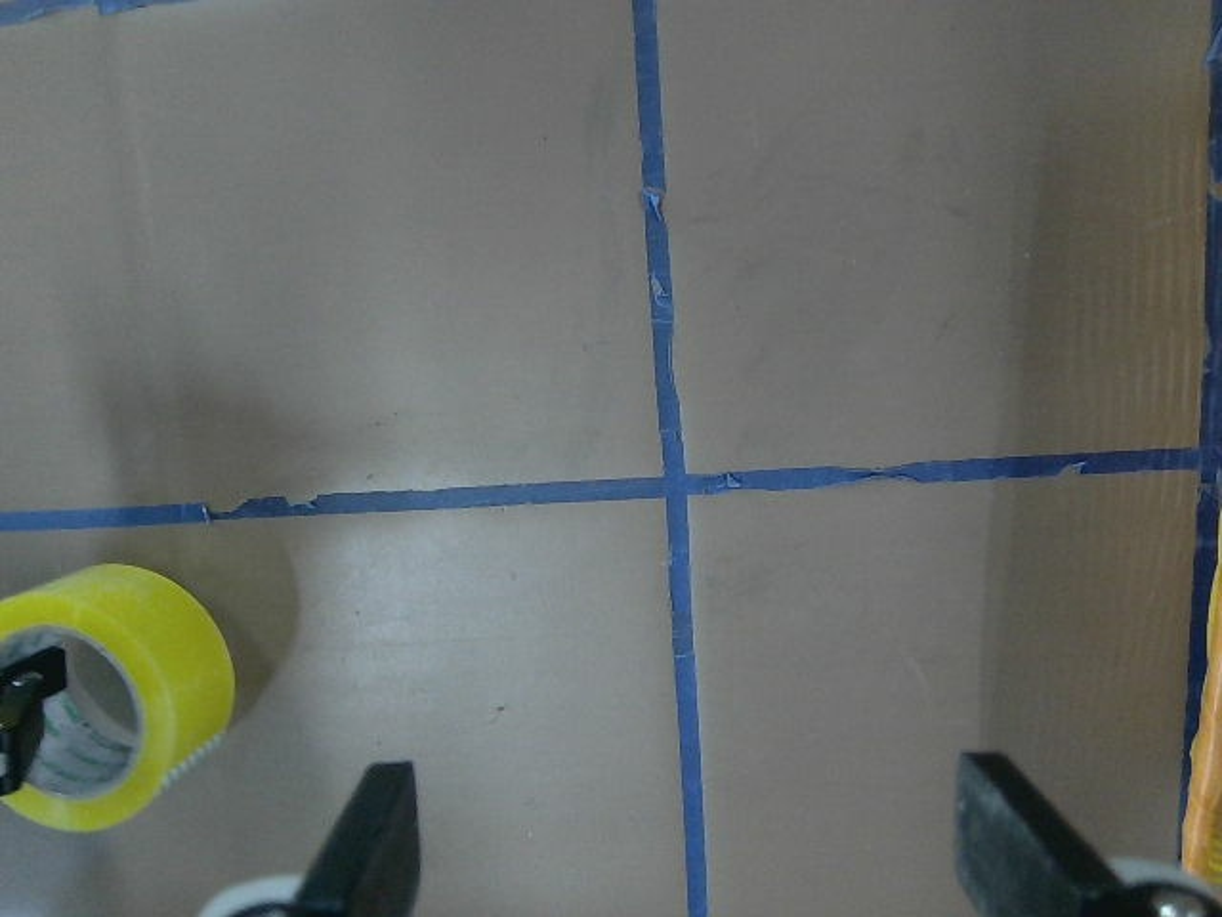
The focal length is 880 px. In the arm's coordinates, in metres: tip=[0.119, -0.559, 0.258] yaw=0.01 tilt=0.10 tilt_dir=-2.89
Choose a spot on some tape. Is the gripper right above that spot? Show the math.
Tape: at (146, 705)
Where the gripper would land: (697, 518)
Gap right in the image ≈ -0.235 m
Gap up in the image ≈ -0.069 m
Image right, in the arm's axes = (cos(yaw), sin(yaw)) = (cos(0.01), sin(0.01)) = (1.000, 0.010)
Image up, in the arm's axes = (-sin(yaw), cos(yaw)) = (-0.010, 1.000)
Move = gap right · image right + gap up · image up = -0.235 · (1.000, 0.010) + (-0.069) · (-0.010, 1.000) = (-0.234, -0.071) m
Target = tip + move = (0.119, -0.559) + (-0.234, -0.071) = (-0.115, -0.630) m
Length of the move = √((-0.234)² + (-0.071)²) = 0.245 m
Lined up (within 0.02 m)? 0.245 ≥ 0.02, so no
